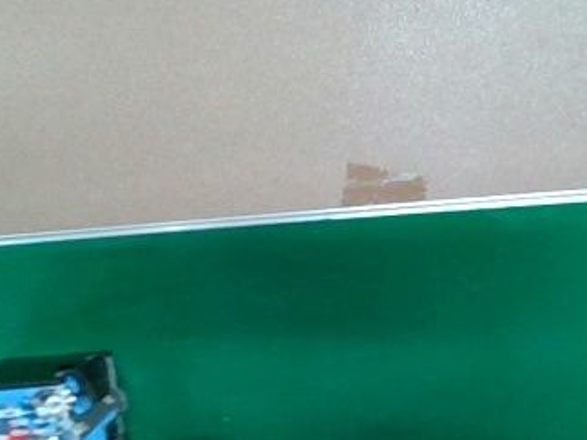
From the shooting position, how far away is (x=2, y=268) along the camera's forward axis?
202 mm

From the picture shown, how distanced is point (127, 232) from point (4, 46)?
11.6 cm

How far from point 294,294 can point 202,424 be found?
0.151ft

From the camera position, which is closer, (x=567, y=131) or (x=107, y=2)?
(x=567, y=131)

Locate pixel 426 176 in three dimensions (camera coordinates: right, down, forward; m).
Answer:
(0.048, -0.015, 0.249)

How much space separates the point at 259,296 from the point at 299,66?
0.323 ft

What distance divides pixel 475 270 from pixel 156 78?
14.2cm

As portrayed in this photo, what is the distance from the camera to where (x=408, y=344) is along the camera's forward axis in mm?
185

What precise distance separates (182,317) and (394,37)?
12.3cm

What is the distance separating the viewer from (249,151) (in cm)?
26.0

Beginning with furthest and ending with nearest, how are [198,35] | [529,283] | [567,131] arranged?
[198,35] → [567,131] → [529,283]

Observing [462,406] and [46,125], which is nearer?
[462,406]

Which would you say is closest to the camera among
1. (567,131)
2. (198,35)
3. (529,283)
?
(529,283)

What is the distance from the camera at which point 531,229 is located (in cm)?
17.6

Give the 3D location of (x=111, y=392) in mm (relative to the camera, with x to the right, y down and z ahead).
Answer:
(-50, 48, 198)

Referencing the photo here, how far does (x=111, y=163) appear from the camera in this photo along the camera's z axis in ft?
0.89

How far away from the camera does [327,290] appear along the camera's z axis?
187 mm

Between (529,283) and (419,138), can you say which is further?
(419,138)

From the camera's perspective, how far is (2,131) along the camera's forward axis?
0.28m

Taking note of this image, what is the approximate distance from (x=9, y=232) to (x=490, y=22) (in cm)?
19.3

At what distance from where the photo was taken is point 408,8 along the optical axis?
245mm

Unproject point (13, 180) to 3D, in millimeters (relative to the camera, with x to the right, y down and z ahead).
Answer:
(-103, -14, 278)

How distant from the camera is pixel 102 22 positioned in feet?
0.87
